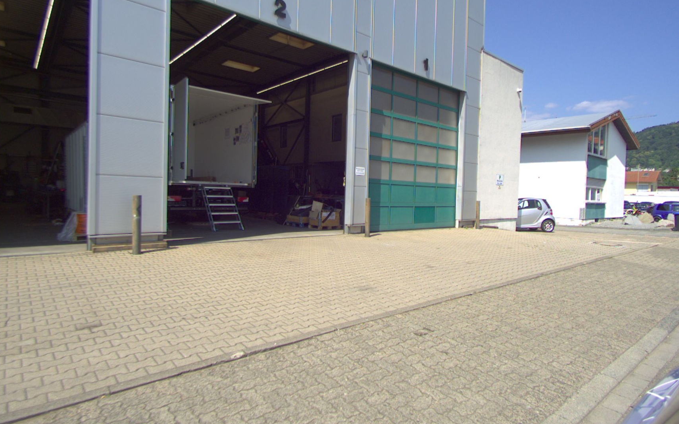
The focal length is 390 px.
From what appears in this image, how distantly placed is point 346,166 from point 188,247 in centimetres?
468

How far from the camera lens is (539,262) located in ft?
27.1

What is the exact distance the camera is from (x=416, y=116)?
12.5 metres

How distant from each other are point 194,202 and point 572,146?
20961 mm

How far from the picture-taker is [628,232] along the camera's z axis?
58.4ft

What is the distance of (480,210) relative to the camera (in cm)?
1397

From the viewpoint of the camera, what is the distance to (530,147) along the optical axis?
24.4 meters

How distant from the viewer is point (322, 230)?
11.6 metres

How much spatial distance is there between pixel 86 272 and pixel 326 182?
18.2 meters

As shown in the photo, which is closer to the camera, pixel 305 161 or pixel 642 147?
pixel 305 161

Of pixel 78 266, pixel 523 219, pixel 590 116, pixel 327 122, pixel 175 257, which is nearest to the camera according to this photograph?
pixel 78 266

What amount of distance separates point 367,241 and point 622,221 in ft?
73.7

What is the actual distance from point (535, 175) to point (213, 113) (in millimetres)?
19543

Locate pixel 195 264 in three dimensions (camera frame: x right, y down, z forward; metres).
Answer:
(-2.32, 0.81, 6.37)

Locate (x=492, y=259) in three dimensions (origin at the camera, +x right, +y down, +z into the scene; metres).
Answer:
(3.27, 0.97, 8.37)

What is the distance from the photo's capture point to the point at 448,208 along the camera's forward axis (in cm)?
1386

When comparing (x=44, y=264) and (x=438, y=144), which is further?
(x=438, y=144)

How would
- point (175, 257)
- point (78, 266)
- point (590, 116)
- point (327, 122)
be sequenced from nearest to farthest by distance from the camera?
1. point (78, 266)
2. point (175, 257)
3. point (327, 122)
4. point (590, 116)

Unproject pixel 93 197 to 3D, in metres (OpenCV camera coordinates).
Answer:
(-4.19, -0.24, 6.75)

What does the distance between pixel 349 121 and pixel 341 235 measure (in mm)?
2965

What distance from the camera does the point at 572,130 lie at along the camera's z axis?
70.7 ft

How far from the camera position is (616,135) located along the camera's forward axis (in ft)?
82.4

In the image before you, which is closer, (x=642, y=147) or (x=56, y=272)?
(x=56, y=272)
